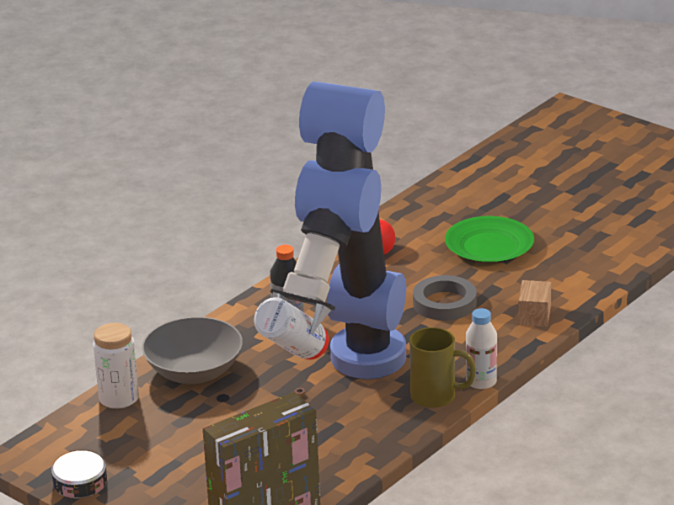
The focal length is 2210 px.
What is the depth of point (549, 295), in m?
3.837
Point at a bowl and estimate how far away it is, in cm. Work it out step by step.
Position in the image: (192, 348)
Edges: (144, 355), (241, 345)
Apparent span = √((241 − 144)² + (355 − 345)²) = 98 px
Real span ≈ 16.5 cm
Distance from the camera = focal length × real span ÷ apparent span = 2210 × 16.5 ÷ 98 = 372.1 cm
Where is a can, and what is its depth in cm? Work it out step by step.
Position in the image: (79, 475)
Edges: (52, 474), (106, 474)
Apparent span = 106 − 52 = 54 px
Real span ≈ 8.4 cm
Distance from the camera = focal length × real span ÷ apparent span = 2210 × 8.4 ÷ 54 = 343.8 cm
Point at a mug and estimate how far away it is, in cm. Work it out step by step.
Position in the image: (435, 367)
Edges: (442, 328), (443, 404)
Apparent span = √((443 − 442)² + (404 − 328)²) = 76 px
Real span ≈ 12.6 cm
Distance from the camera = focal length × real span ÷ apparent span = 2210 × 12.6 ÷ 76 = 366.4 cm
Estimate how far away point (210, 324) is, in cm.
378.5
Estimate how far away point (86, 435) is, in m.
3.594
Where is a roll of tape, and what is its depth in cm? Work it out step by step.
Position in the image: (445, 308)
Edges: (413, 297), (476, 297)
Apparent span = 476 − 413 = 63 px
Real span ≈ 11.1 cm
Distance from the camera = focal length × real span ÷ apparent span = 2210 × 11.1 ÷ 63 = 389.4 cm
